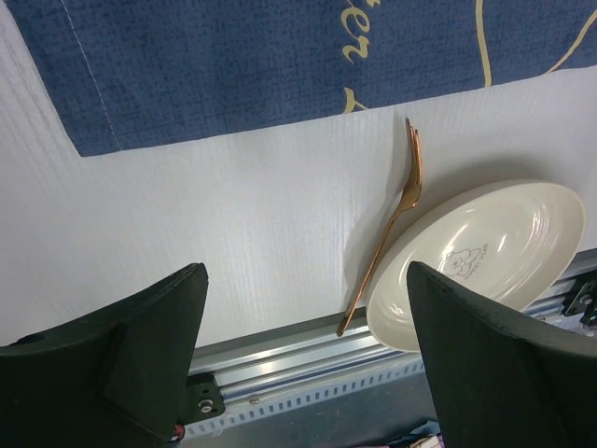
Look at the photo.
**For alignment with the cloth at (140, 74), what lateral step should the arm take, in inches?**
3.0 inches left.

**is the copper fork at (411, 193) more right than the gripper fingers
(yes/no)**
Yes.

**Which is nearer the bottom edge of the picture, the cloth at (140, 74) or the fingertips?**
The fingertips.

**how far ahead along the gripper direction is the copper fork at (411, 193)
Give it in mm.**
91 millimeters.

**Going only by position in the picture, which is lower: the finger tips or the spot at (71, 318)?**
The spot at (71, 318).

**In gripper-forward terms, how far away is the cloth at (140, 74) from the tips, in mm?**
75 millimeters.

